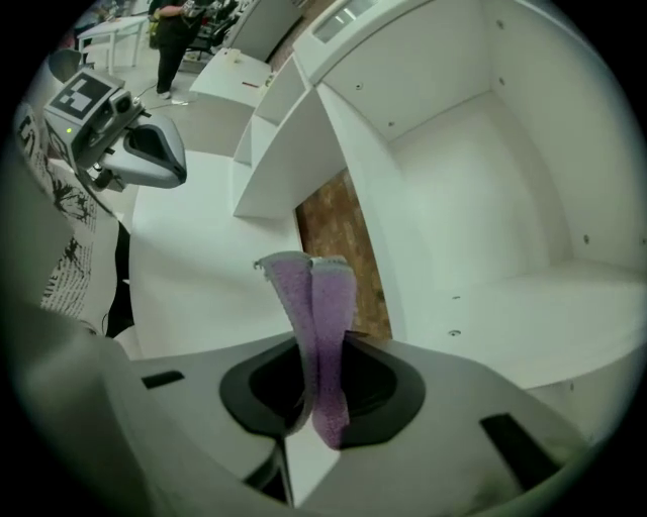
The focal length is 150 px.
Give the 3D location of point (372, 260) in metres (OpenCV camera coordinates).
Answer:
(0.159, 0.012, 0.485)

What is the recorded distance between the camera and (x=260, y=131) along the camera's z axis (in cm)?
38.8

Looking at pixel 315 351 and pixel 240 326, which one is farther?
pixel 240 326

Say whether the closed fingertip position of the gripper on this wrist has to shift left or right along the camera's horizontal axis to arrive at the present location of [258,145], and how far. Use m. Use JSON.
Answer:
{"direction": "left", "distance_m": 0.188}

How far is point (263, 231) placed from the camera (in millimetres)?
597

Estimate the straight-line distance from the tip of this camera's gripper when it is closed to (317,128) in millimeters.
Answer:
355

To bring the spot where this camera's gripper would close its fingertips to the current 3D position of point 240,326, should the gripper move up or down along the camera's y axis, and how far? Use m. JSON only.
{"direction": "down", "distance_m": 0.187}

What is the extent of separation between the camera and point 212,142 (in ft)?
2.853

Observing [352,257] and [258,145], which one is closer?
[258,145]

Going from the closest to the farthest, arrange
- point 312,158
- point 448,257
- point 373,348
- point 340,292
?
point 373,348 < point 340,292 < point 448,257 < point 312,158

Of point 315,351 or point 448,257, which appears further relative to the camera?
point 448,257

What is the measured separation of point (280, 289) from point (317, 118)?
1.069ft

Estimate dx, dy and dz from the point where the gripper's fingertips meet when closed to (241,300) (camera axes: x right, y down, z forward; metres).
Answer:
(-0.280, 0.101, 0.374)

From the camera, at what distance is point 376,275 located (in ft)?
1.572

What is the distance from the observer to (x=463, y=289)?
9.61 inches

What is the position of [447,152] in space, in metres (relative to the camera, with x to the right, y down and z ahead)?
(0.268, -0.224, 0.237)

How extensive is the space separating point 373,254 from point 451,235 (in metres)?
0.247

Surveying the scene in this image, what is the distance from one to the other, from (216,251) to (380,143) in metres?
0.570

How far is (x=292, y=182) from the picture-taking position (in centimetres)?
43.5

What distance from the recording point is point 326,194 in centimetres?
60.5

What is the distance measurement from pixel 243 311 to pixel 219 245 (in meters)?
0.244

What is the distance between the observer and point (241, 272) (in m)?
0.505

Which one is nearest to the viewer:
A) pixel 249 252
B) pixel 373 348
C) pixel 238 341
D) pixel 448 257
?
pixel 373 348

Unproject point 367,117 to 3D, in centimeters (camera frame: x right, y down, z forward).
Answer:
(9.0, -28.8, 24.4)

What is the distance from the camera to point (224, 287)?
0.456 meters

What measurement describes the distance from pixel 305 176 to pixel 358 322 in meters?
0.541

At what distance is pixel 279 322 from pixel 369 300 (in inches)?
13.66
